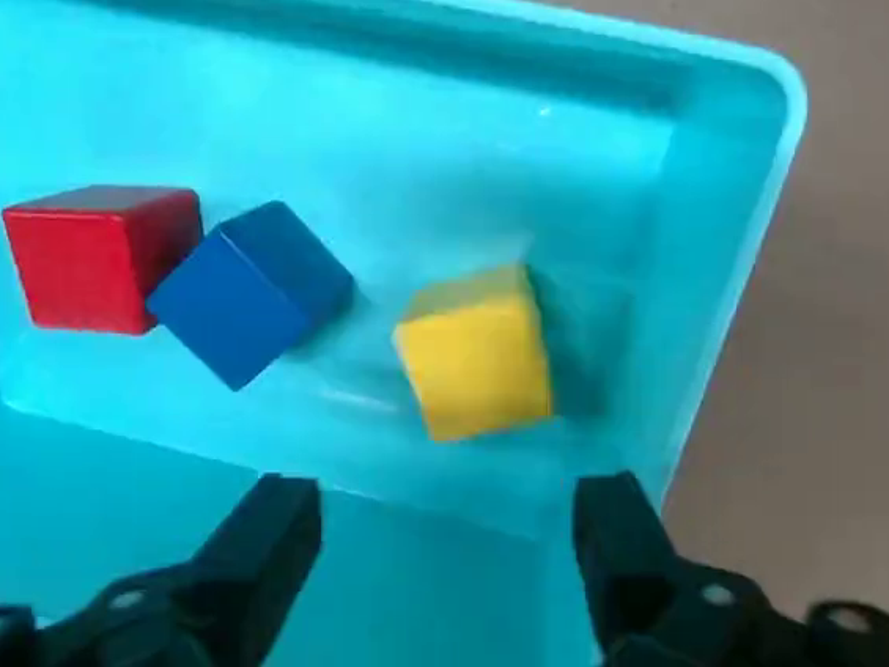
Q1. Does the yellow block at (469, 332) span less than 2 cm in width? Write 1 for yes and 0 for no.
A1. 0

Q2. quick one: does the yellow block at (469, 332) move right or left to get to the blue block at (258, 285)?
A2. left

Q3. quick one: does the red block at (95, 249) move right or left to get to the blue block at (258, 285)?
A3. right

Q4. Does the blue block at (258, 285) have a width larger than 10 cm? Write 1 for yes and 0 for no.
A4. 0

